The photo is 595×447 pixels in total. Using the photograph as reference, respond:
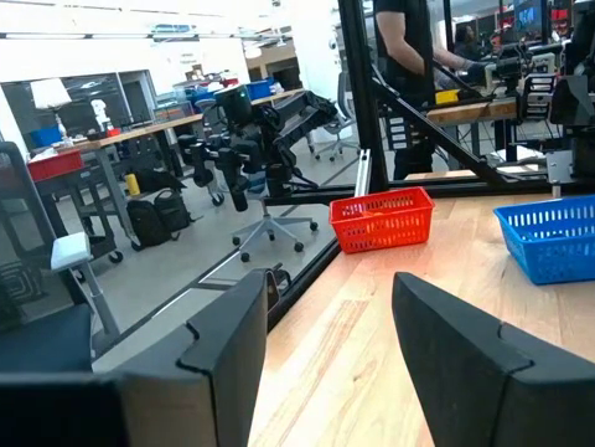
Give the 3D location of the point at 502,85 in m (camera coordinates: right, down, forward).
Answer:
(1.015, -0.684, 1.978)

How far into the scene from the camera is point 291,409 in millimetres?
328

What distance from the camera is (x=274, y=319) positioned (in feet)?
1.509

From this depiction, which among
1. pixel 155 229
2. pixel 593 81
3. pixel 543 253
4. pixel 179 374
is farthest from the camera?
pixel 155 229

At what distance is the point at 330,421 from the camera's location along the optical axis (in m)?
0.306

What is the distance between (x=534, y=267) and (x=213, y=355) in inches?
17.56

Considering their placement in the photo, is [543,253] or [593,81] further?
[593,81]

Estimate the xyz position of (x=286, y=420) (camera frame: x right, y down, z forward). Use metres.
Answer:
(-0.008, 0.155, 0.318)

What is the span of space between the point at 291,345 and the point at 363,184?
0.434 meters

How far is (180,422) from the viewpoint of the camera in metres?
0.051

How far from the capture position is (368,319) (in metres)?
0.419

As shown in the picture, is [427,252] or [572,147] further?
[572,147]

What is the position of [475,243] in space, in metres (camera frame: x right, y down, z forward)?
(0.244, 0.028, 0.551)

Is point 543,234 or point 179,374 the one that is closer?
point 179,374

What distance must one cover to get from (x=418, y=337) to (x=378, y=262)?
0.476m

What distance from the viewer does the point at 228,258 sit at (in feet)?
9.281

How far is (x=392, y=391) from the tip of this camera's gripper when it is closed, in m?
0.248

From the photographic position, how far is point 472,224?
0.613m

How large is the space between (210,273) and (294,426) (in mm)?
2441

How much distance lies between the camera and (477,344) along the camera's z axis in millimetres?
65

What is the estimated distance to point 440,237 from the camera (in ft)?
1.939

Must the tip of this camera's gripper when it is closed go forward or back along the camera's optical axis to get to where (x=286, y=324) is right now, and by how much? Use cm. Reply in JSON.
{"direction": "forward", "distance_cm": 34.4}

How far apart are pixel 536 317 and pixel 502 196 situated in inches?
14.16

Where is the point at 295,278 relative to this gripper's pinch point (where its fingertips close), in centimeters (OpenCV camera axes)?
(-1.3, 5.6, 43.1)

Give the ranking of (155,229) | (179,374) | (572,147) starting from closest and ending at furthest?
(179,374)
(572,147)
(155,229)

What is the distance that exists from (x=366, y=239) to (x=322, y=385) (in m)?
0.294

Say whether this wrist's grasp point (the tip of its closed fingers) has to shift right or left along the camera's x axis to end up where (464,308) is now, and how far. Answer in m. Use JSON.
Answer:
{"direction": "right", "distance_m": 0.023}
